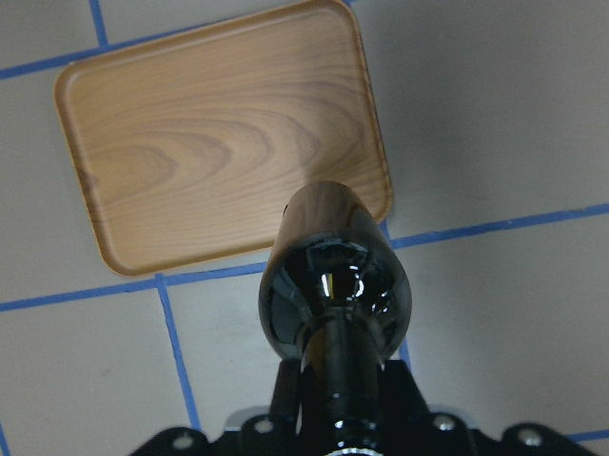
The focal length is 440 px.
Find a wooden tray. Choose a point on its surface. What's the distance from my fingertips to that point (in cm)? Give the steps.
Where the fingertips would meet: pixel (341, 387), depth ≈ 16.0 cm
Wooden tray: pixel (195, 128), depth ≈ 44.5 cm
Forward = object depth − fingertip depth = 44.5 − 16.0 = 28.5 cm
Right of the fingertips ≈ -12.6 cm
Down from the fingertips ≈ -15.8 cm
Distance = √(forward² + right² + down²) = √(28.5² + (-12.6)² + (-15.8)²) = 34.9 cm
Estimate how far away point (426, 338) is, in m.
0.463
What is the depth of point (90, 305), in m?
0.486
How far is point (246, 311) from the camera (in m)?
0.474
